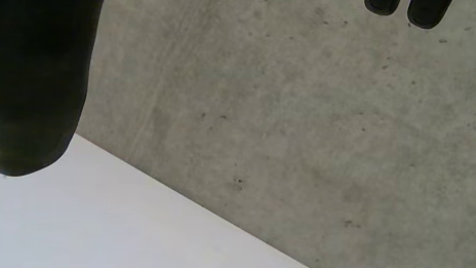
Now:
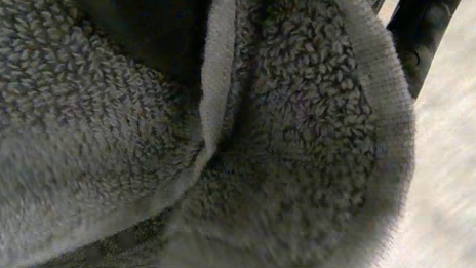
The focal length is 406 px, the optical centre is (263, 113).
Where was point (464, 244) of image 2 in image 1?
[341, 189]
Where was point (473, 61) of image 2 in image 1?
[315, 33]
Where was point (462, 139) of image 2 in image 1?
[320, 101]
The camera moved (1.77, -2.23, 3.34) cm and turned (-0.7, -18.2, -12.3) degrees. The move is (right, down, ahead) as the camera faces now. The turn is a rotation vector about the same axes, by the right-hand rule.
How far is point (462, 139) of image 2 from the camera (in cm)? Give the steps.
In image 1: (320, 101)
Lens distortion: small
Corrected for the turn = (320, 101) rotated by (0.7, 18.2, 12.3) degrees = (464, 123)
Parallax in y = 123 - 139 = -16 px
Pixels from centre = 123 - 113 = 10 px
Depth = (focal length * move down - pixels from centre * move ahead) / parallax = (406 * (-2.23) - 10 * 3.34) / (-16) = (-905.38 - 33.4) / (-16) = -938.78 / (-16) = 58.7 cm
